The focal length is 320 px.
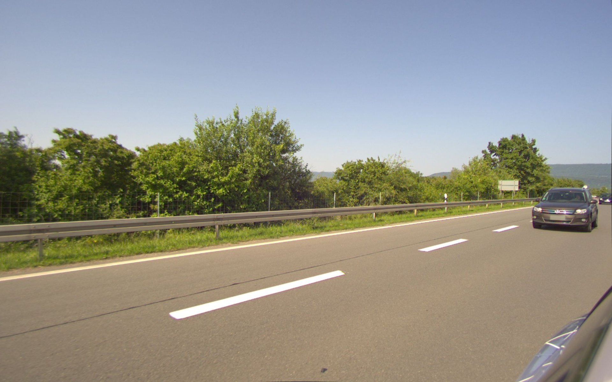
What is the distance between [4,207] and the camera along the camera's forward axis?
358 inches

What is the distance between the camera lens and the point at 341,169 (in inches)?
833

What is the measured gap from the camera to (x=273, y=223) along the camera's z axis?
12879 mm

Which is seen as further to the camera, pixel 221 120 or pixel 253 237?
pixel 221 120

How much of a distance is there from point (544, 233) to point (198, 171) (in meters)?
12.4

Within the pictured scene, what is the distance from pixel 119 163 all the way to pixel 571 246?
1358 centimetres

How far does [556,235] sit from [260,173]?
35.1 feet

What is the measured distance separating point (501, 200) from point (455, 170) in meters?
55.9

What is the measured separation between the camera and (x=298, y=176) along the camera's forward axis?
1565 centimetres

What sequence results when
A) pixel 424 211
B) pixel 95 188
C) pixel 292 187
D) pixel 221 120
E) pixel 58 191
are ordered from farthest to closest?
pixel 424 211, pixel 292 187, pixel 221 120, pixel 95 188, pixel 58 191

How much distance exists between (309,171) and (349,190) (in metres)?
6.00

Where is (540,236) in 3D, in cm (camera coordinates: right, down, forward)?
(792, 156, 1052)

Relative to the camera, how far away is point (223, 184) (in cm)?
1138

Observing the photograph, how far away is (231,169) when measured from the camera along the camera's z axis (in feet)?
35.6

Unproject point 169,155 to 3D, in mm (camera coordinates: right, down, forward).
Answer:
(-4857, -1131, 11579)

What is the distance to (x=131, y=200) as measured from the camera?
10519 millimetres

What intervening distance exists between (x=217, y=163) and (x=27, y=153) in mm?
5576

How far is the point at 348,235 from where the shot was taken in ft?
35.2

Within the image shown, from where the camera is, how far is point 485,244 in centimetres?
866

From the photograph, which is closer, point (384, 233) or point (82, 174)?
point (82, 174)

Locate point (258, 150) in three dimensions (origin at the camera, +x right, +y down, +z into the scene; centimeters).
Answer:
(-161, -135, 1191)

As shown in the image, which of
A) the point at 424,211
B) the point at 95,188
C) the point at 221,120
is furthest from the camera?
the point at 424,211
